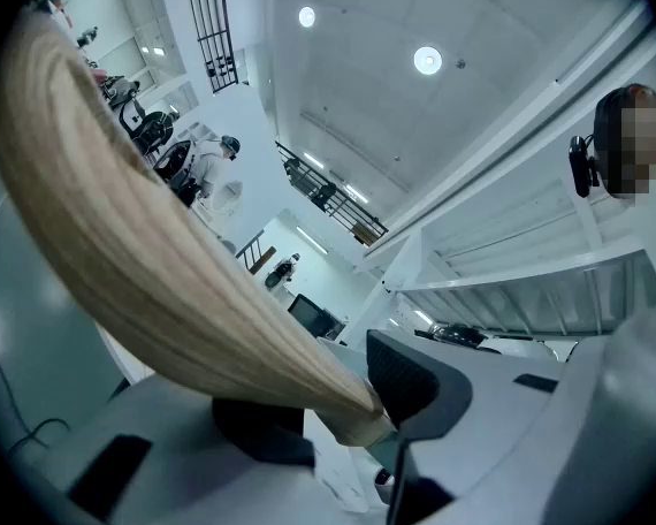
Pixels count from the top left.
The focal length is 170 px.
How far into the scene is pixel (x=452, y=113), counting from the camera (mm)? Its depth is about 2608 millimeters.
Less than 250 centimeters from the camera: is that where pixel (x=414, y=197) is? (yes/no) no
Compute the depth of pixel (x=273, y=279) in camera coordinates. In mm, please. Roughly 4200 millimeters.
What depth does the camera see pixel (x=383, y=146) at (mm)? It's 4691 millimeters away.
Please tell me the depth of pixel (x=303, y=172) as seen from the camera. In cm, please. Its depth is about 481.4 centimeters.
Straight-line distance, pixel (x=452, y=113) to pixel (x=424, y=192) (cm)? 258.7 centimeters or so.
